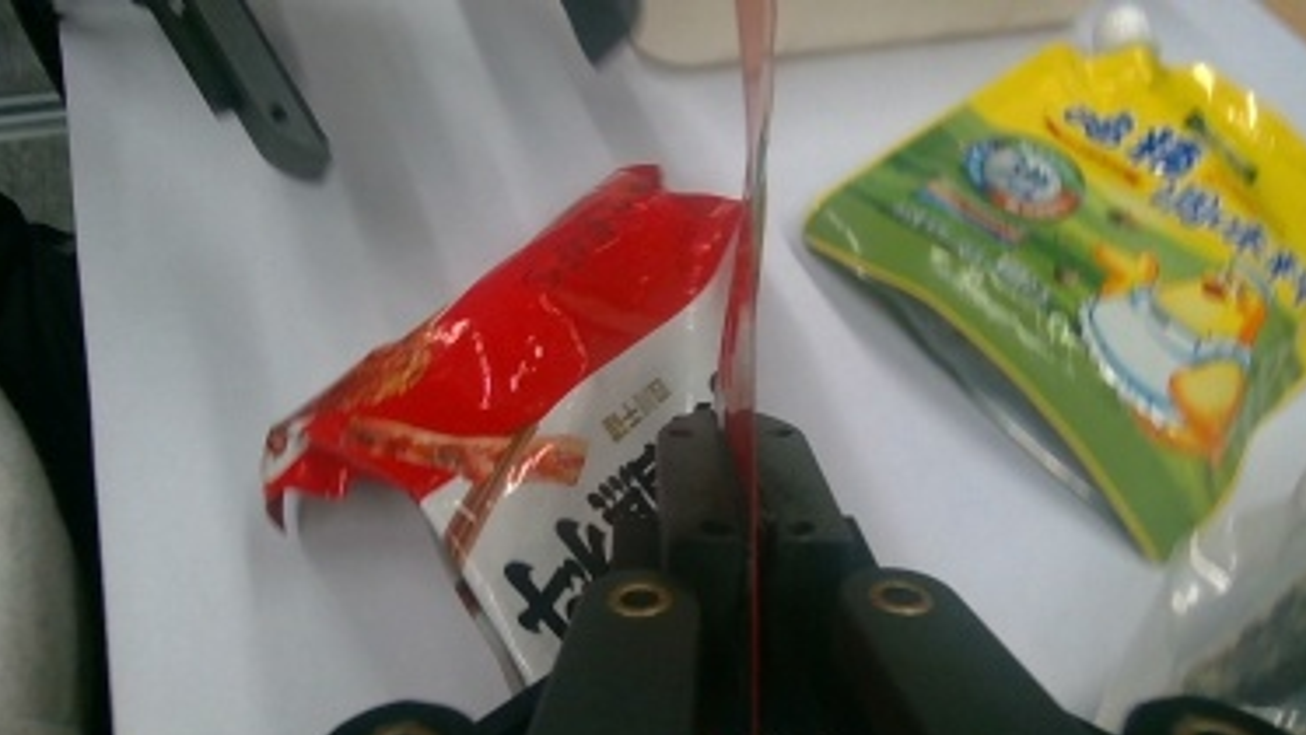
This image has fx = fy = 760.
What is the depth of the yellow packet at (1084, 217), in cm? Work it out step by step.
Actual size ~ 14.2 cm
Opposite edges: (964, 107), (1284, 400)
Apparent size = sqrt((1284 - 964)**2 + (400 - 107)**2) = 434 px
Depth = focal length * actual size / apparent size = 760 * 14.2 / 434 = 24.9 cm
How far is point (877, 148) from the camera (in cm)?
27.7
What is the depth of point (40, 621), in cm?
17.8
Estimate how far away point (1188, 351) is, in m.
0.218
